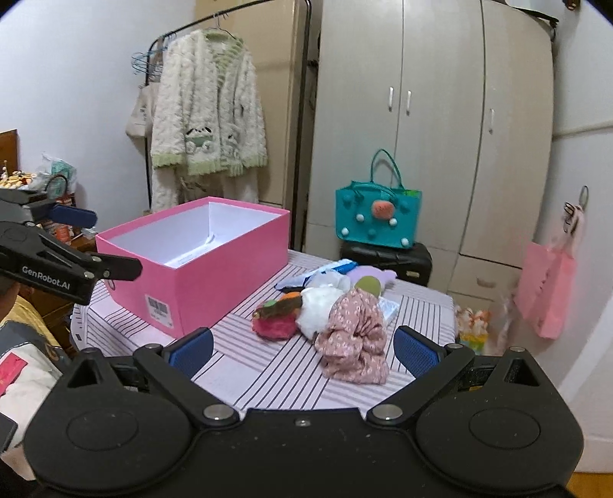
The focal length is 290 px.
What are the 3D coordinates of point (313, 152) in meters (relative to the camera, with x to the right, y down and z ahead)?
(0.047, -0.472, 1.129)

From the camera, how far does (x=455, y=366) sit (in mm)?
79

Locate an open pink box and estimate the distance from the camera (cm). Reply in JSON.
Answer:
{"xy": [229, 268], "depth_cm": 37.1}

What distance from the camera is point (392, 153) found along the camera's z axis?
1.028m

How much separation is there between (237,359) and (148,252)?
274mm

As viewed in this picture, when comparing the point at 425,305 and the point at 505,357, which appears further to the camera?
the point at 425,305

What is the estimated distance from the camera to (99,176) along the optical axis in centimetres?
114.9

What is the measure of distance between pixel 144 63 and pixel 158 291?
4.885ft

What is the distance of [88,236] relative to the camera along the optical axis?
928mm

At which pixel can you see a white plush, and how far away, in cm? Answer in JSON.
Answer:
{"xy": [317, 306], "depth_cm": 32.6}

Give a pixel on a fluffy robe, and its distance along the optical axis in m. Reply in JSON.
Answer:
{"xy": [207, 118], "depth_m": 0.947}

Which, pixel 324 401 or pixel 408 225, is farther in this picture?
pixel 408 225

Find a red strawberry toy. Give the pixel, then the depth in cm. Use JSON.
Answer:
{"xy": [274, 326], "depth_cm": 33.4}

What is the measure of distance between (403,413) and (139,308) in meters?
0.375

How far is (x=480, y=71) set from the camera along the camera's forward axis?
75.8 centimetres

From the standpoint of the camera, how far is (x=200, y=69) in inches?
33.30

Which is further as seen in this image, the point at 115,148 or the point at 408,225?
the point at 115,148

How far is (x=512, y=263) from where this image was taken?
39.74 inches

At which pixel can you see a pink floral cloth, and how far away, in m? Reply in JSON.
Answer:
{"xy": [354, 344], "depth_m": 0.276}

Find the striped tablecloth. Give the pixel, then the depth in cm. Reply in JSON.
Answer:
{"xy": [267, 367], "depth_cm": 31.0}

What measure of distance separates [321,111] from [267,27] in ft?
1.934

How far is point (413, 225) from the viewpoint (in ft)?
3.073

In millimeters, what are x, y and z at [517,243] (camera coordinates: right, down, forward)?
(921, -92, 970)
